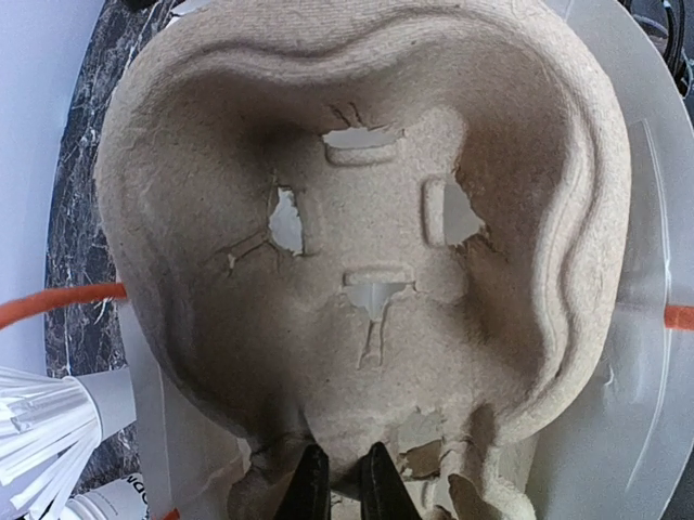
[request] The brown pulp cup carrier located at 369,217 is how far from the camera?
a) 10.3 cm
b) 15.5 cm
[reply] a)
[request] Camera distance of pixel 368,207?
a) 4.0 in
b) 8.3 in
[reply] a)
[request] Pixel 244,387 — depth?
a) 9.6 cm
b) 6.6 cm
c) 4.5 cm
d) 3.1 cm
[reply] a)
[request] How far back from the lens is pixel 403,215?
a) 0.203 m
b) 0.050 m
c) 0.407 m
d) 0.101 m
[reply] d)
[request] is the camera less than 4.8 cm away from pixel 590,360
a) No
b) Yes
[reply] a)
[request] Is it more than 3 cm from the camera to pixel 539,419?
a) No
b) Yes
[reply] b)
